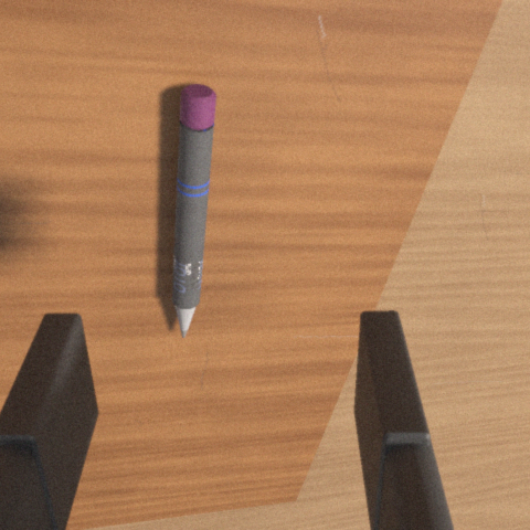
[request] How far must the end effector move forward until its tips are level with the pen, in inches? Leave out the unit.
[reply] 2.7
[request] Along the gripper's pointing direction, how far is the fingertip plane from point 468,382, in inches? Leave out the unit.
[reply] 5.3
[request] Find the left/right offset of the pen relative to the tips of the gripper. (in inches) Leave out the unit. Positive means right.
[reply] -0.5
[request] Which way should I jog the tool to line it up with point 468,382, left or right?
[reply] right
